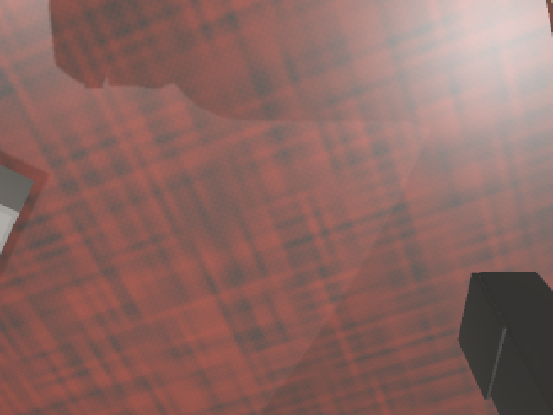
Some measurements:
The distance separating the surface at <241, 12> and the surface at <334, 118> is roughly 1.5 inches.
The camera is separated from the surface at <410, 90> by 8.1 inches.
The distance between the lens and the surface at <176, 34> is 7.6 inches.
Seen from the camera, the surface at <59, 223> lies at a depth of 8.5 inches.
Measured in 3D, the distance from the surface at <59, 223> to the surface at <410, 90> is 4.2 inches.
From the lens, the surface at <241, 12> is about 7.6 inches away.
